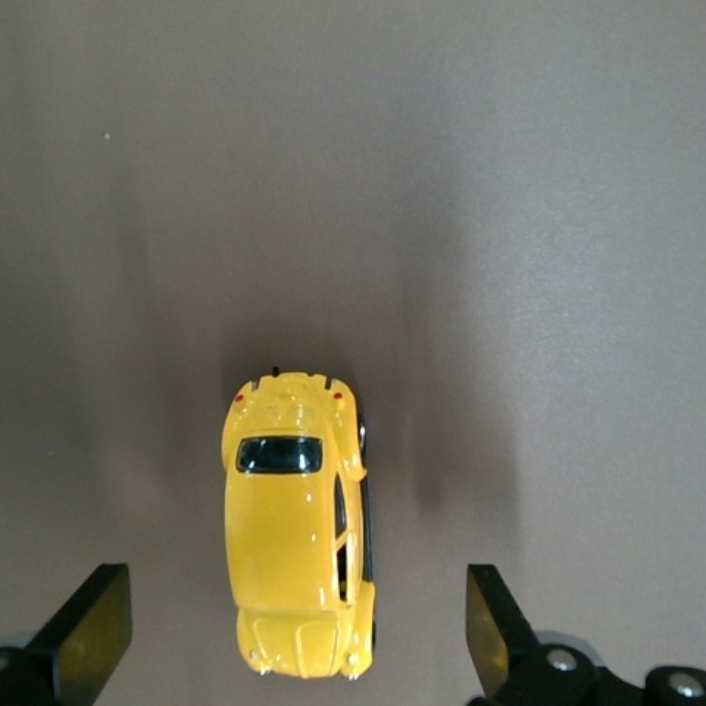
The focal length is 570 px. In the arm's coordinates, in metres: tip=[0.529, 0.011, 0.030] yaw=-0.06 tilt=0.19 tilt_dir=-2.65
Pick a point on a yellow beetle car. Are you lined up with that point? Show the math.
Yellow beetle car: at (299, 559)
Where the gripper would land: (302, 569)
Gap right in the image ≈ -0.001 m
Gap up in the image ≈ 0.002 m
Image right, in the arm's axes = (cos(yaw), sin(yaw)) = (cos(-0.06), sin(-0.06)) = (0.998, -0.060)
Image up, in the arm's axes = (-sin(yaw), cos(yaw)) = (0.060, 0.998)
Move = gap right · image right + gap up · image up = -0.001 · (0.998, -0.060) + 0.002 · (0.060, 0.998) = (-0.001, 0.002) m
New position = tip + move = (0.529, 0.011) + (-0.001, 0.002) = (0.528, 0.013) m
Distance to move = √((-0.001)² + 0.002²) = 0.002 m
Lined up (within 0.02 m)? 0.002 < 0.02, so yes
